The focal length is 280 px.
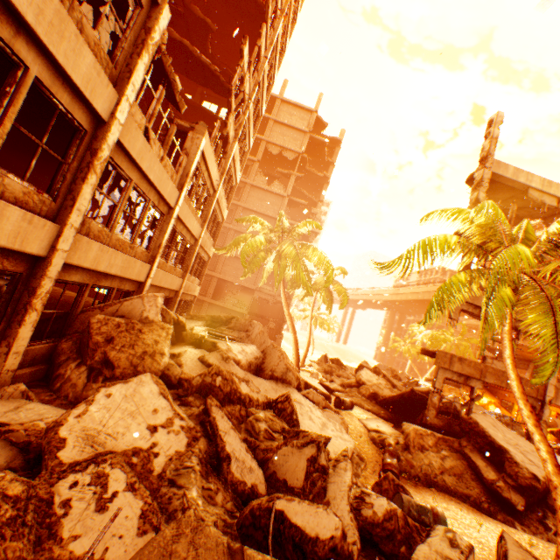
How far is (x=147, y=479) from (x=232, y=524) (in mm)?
1226

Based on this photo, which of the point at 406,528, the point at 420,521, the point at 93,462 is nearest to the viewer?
the point at 93,462

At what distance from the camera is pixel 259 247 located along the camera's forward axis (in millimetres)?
18172

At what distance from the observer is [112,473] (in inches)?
135

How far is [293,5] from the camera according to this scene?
21109 millimetres

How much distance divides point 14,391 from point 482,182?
56.7 ft

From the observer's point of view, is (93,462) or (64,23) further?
(64,23)

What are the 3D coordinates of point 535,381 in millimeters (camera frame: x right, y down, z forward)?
(5853, 2319, 6426)

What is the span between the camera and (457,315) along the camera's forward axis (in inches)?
476

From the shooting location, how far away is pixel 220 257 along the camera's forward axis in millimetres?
34000

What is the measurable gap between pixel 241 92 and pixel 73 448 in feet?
55.1

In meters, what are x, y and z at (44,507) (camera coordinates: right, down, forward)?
(-2.52, 2.44, 3.00)

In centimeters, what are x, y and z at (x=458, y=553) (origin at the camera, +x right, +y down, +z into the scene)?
(224, 343, 351)

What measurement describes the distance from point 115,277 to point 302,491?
7537mm

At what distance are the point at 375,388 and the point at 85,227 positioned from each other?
1639 centimetres

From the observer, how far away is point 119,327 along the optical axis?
6625mm

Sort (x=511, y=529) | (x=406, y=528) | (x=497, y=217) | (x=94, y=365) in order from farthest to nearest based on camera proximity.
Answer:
(x=511, y=529), (x=497, y=217), (x=94, y=365), (x=406, y=528)

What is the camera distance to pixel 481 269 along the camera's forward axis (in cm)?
784

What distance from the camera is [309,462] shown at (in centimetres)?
454

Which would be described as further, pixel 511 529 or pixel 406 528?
pixel 511 529

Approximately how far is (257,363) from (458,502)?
7500 millimetres

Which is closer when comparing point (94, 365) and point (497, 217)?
point (94, 365)

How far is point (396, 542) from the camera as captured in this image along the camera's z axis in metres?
3.85
